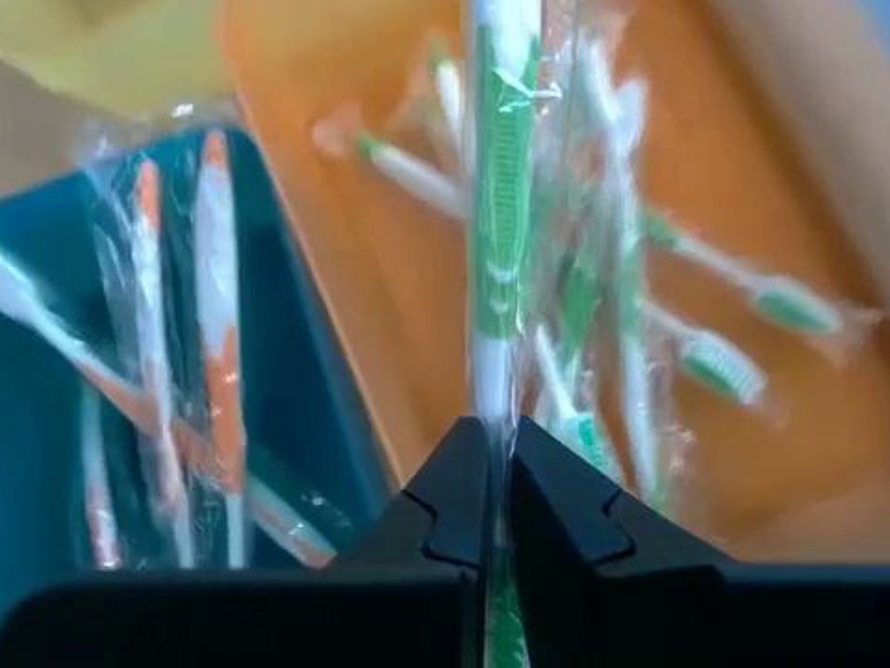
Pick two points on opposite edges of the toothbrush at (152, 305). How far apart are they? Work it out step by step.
Actual size ≈ 12.7 cm
Opposite edges: (140, 166), (176, 554)
Size in pixels = √((176 − 140)² + (554 − 166)²) = 390 px
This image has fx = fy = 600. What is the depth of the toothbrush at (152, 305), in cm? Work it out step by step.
Distance = focal length × actual size ÷ size in pixels = 600 × 12.7 ÷ 390 = 19.5 cm
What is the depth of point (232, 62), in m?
0.216
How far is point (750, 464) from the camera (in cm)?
22.2
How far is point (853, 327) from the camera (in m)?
0.214
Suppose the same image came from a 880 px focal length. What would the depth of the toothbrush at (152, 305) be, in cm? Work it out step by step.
Distance = focal length × actual size ÷ size in pixels = 880 × 12.7 ÷ 390 = 28.7 cm
